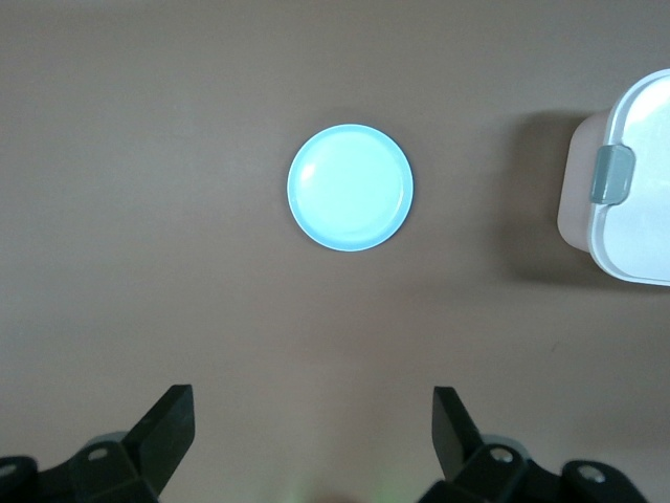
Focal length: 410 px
1. Not the length, the width: how wide is the light blue plate? [millimetres] Leave out the unit.
185
